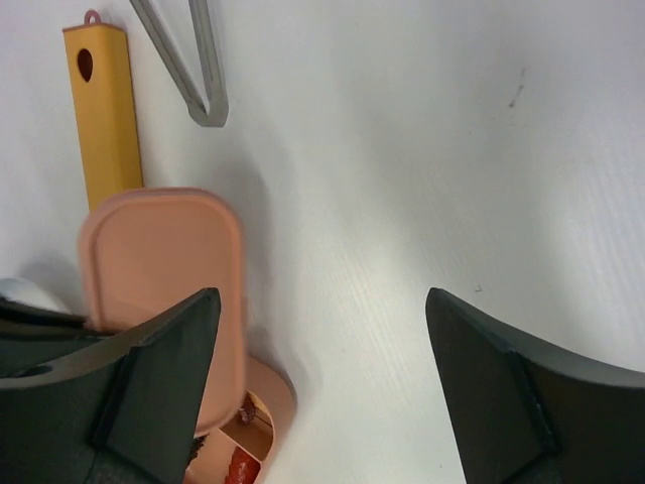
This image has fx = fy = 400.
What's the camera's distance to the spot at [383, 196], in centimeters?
28.4 centimeters.
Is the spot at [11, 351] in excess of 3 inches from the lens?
Yes.
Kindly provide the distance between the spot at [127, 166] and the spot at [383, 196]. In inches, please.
9.1 inches.
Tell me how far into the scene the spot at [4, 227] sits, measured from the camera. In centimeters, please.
46.6 centimeters.
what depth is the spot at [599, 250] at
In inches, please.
9.4 inches.
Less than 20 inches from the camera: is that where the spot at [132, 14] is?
Yes.
